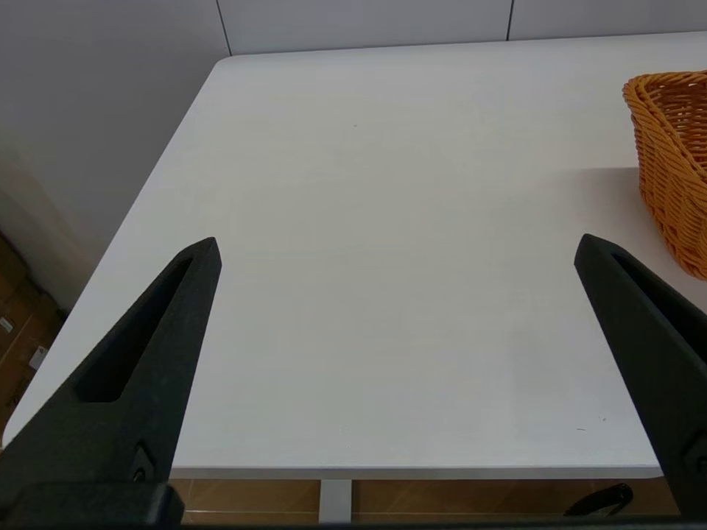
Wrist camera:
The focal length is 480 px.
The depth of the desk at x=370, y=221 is 422 mm.
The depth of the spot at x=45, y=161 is 888 mm.
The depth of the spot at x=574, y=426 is 278 mm.
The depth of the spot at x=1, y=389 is 1100 mm.
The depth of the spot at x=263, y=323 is 350 mm.
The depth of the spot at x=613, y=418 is 279 mm.
